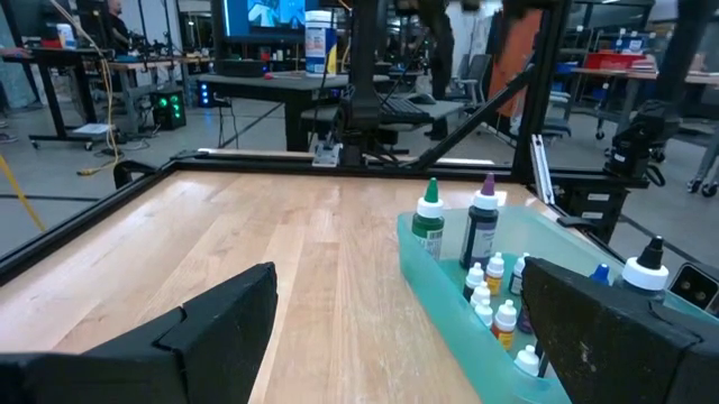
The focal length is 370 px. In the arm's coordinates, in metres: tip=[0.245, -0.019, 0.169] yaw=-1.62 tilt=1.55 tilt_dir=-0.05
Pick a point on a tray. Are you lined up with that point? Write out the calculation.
Tray: pixel (530, 235)
Spot straight below the gripper: below the image
Gap right in the image ≈ 0.216 m
Gap up in the image ≈ 0.336 m
Image right, in the arm's axes = (cos(yaw), sin(yaw)) = (cos(-1.62), sin(-1.62)) = (-0.049, -0.999)
Image up, in the arm's axes = (-sin(yaw), cos(yaw)) = (0.999, -0.049)
Move = gap right · image right + gap up · image up = 0.216 · (-0.049, -0.999) + 0.336 · (0.999, -0.049) = (0.325, -0.232) m
New position = tip + move = (0.245, -0.019) + (0.325, -0.232) = (0.570, -0.251) m
Distance to move = √(0.325² + (-0.232)²) = 0.399 m
Lined up (within 0.02 m)? 0.399 ≥ 0.02, so no
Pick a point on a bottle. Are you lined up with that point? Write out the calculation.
Bottle: pixel (483, 213)
Spot straight below the gripper: below the image
Gap right in the image ≈ 0.128 m
Gap up in the image ≈ 0.282 m
Image right, in the arm's axes = (cos(yaw), sin(yaw)) = (cos(-1.62), sin(-1.62)) = (-0.049, -0.999)
Image up, in the arm's axes = (-sin(yaw), cos(yaw)) = (0.999, -0.049)
Move = gap right · image right + gap up · image up = 0.128 · (-0.049, -0.999) + 0.282 · (0.999, -0.049) = (0.275, -0.142) m
New position = tip + move = (0.245, -0.019) + (0.275, -0.142) = (0.520, -0.161) m
Distance to move = √(0.275² + (-0.142)²) = 0.309 m
Lined up (within 0.02 m)? 0.309 ≥ 0.02, so no
